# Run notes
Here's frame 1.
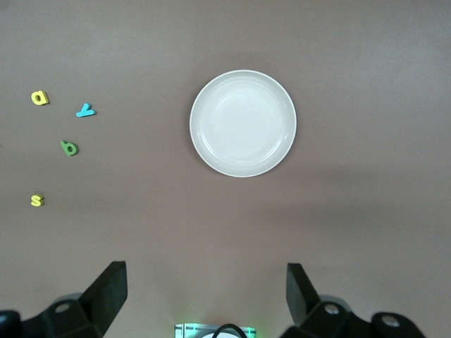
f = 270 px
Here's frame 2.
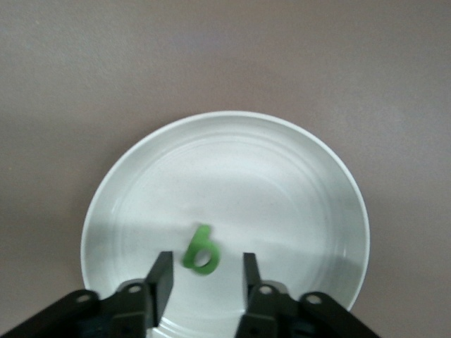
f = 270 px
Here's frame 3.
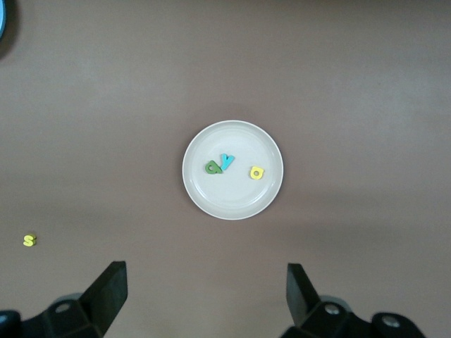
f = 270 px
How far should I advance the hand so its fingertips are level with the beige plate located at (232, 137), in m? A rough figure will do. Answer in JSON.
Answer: {"value_m": 0.39}
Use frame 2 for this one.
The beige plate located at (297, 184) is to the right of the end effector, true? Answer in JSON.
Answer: {"value": true}
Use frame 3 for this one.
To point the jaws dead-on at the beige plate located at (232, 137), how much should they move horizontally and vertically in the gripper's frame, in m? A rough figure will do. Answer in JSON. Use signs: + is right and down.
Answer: {"right_m": 0.03, "down_m": -0.08}
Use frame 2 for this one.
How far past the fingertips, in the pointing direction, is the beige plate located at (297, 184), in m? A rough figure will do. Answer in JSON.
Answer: {"value_m": 0.04}
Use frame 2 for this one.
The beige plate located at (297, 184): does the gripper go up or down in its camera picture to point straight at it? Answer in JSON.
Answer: {"value": "up"}
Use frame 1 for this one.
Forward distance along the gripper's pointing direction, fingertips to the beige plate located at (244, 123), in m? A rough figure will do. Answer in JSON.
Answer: {"value_m": 0.38}
